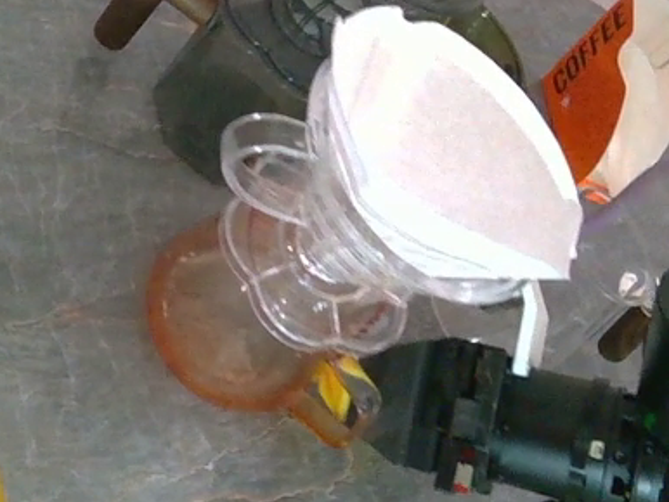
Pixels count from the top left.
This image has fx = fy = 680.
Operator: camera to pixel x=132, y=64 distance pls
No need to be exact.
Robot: 0.39 meters, roughly.
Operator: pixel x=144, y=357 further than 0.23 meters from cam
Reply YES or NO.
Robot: YES
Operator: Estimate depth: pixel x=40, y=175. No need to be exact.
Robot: It's 0.33 meters away.
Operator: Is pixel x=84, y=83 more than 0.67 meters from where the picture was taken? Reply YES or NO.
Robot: NO
